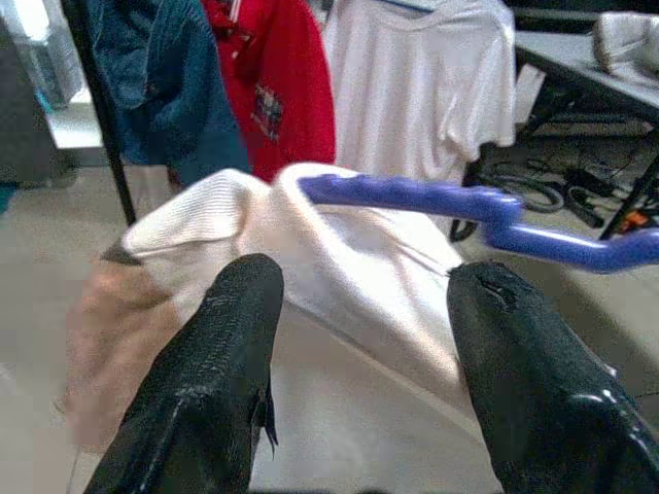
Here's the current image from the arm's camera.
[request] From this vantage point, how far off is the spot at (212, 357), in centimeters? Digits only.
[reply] 6
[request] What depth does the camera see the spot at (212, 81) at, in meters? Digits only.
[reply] 0.65
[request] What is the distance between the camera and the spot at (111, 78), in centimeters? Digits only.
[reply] 66
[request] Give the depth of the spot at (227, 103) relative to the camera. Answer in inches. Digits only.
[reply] 27
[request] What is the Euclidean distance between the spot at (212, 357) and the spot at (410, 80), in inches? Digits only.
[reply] 32
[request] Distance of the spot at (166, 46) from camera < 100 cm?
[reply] yep
